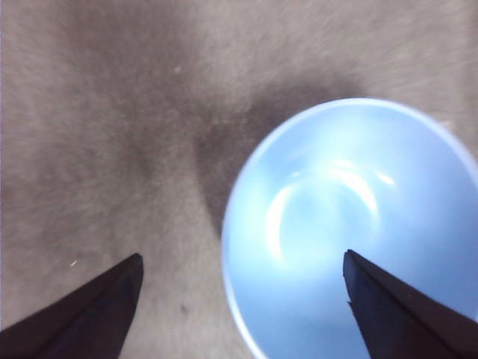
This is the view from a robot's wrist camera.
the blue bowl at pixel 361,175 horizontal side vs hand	right
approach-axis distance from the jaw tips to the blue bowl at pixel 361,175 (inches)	3.1
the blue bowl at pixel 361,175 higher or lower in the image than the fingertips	higher
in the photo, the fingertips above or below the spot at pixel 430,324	above
